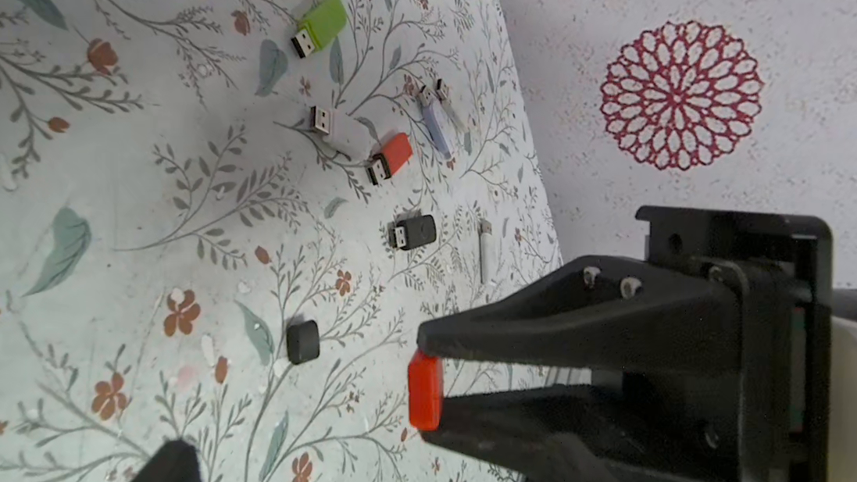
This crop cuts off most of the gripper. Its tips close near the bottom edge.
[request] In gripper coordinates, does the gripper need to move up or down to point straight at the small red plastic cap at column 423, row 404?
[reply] down
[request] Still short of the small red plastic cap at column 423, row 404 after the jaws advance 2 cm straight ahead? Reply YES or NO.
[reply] YES
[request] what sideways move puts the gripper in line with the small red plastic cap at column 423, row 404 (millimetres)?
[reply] 11 right
